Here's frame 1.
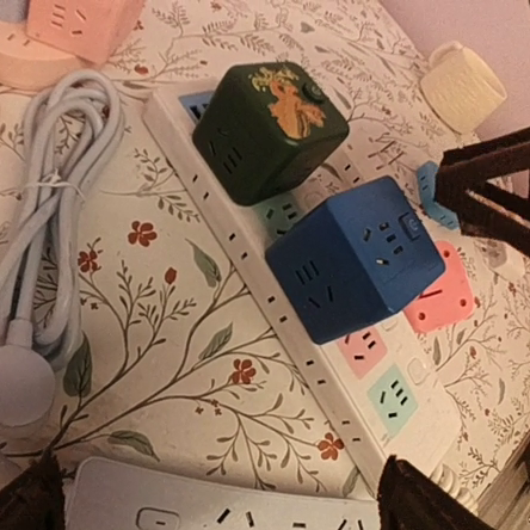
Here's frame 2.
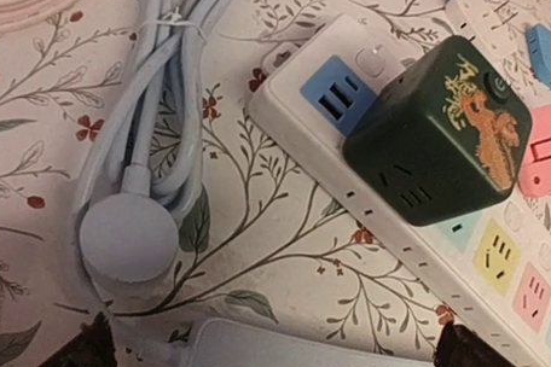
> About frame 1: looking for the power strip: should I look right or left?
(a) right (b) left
(b) left
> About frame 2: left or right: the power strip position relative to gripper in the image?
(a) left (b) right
(b) right
